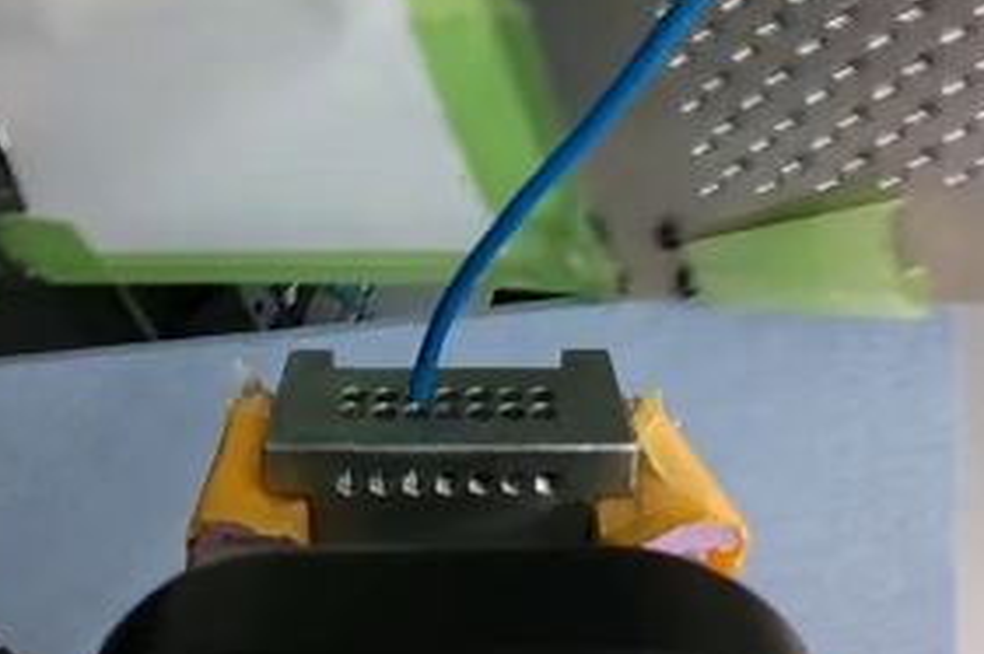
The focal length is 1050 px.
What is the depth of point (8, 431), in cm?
58.2
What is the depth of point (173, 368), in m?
0.525
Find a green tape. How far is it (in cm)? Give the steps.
Location: (814, 267)
Edge pixels: (704, 299), (900, 259)
Apparent span = √((900 - 704)² + (299 - 259)²) = 200 px
Actual span ≈ 7.5 cm
Distance from the camera = focal length · actual span / apparent span = 1050 · 7.5 / 200 = 39.4 cm
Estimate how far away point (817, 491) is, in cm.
51.6
